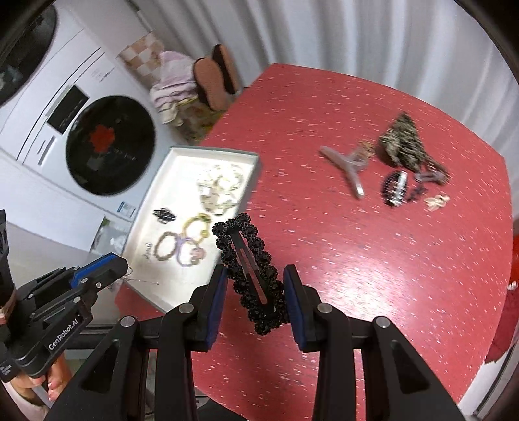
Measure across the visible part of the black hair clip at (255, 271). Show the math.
Real size: about 2.5 cm
Edges: (234, 281), (270, 265)
Size in pixels = sqrt((270 - 234)^2 + (281 - 265)^2) = 39 px
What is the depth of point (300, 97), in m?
0.375
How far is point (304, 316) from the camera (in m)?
0.072
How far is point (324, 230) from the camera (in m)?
0.274
